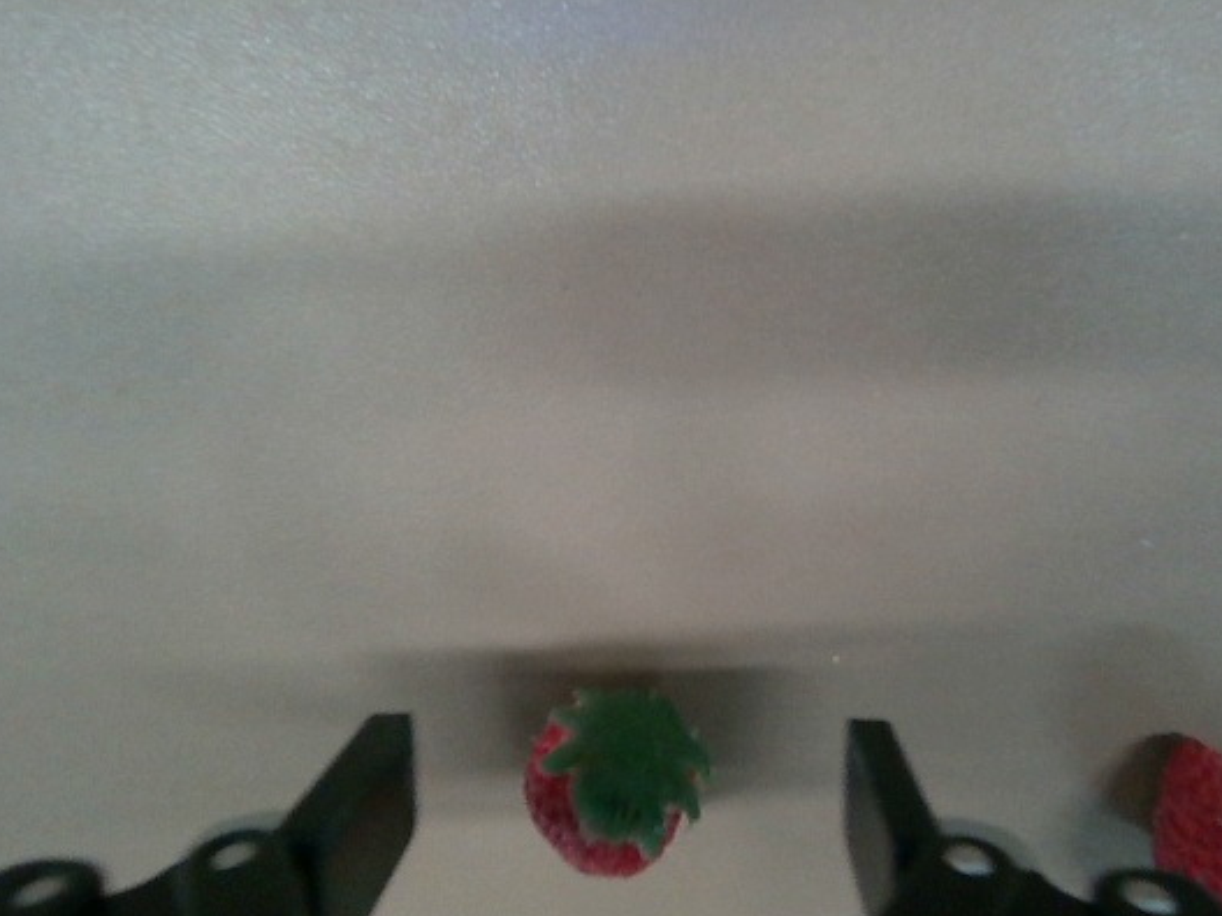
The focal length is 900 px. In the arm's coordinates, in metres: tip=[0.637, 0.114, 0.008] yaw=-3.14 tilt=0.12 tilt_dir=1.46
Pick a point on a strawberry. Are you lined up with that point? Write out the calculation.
Strawberry: pixel (615, 768)
Going straight down, the gripper lands at: (637, 749)
Gap right in the image ≈ -0.003 m
Gap up in the image ≈ 0.004 m
Image right, in the arm's axes = (cos(yaw), sin(yaw)) = (cos(-3.14), sin(-3.14)) = (-1.000, -0.002)
Image up, in the arm's axes = (-sin(yaw), cos(yaw)) = (0.002, -1.000)
Move = gap right × image right + gap up × image up = -0.003 × (-1.000, -0.002) + 0.004 × (0.002, -1.000) = (0.003, -0.004) m
Target = tip + move = (0.637, 0.114) + (0.003, -0.004) = (0.640, 0.110) m
Length of the move = √(0.003² + (-0.004)²) = 0.005 m
Lined up (within 0.02 m)? 0.005 < 0.02, so yes
